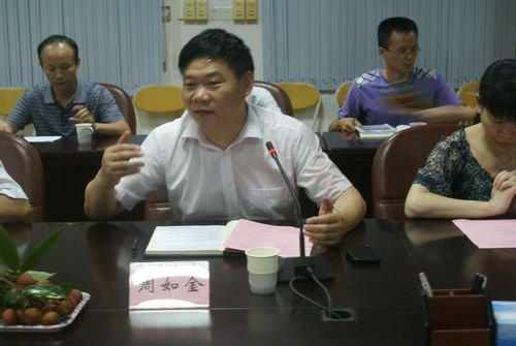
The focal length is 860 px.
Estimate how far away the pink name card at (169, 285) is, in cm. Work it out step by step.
Endpoints: (128, 286), (209, 284)
Physical span ≈ 17.7 cm
Apparent span = √((209 - 128)² + (286 - 284)²) = 81 px
Depth = focal length × physical span / apparent span = 860 × 17.7 / 81 = 187.9 cm
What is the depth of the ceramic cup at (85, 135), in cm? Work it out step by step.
Endpoints: (84, 123), (84, 145)
Physical span ≈ 10.3 cm
Apparent span = 145 - 123 = 22 px
Depth = focal length × physical span / apparent span = 860 × 10.3 / 22 = 402.6 cm
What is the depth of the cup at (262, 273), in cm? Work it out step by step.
Endpoints: (261, 246), (261, 294)
Physical span ≈ 10.8 cm
Apparent span = 294 - 246 = 48 px
Depth = focal length × physical span / apparent span = 860 × 10.8 / 48 = 193.5 cm
